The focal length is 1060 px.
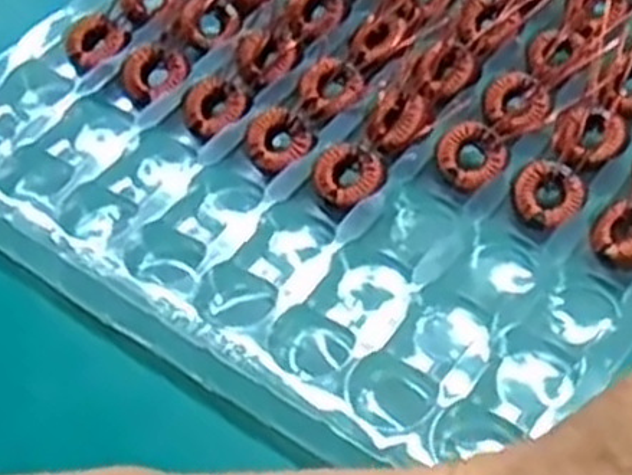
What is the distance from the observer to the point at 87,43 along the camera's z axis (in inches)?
18.28

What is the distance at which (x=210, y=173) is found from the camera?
417mm

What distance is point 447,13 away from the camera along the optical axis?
450 mm

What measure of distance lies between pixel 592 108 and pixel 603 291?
0.08 meters

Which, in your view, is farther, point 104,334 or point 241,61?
point 241,61

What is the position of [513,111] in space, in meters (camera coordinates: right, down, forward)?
(0.079, -0.050, 0.417)

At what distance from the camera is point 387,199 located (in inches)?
15.72

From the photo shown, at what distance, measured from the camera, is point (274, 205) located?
403mm

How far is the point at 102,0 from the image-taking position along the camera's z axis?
1.549 feet

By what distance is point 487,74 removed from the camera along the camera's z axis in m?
0.43

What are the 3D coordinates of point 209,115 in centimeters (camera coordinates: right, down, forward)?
(-4.3, -5.0, 43.6)

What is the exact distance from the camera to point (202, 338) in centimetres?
36.6

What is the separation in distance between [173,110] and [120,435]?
5.32 inches

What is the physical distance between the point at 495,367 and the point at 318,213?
0.09 meters

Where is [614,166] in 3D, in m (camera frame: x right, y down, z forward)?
(0.114, -0.027, 0.397)

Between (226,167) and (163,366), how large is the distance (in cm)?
8.3

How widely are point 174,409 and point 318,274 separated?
0.228ft

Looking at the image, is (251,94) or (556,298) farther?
(251,94)

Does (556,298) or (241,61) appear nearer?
(556,298)

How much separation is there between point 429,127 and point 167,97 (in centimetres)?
10.9

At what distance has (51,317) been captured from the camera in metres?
0.40
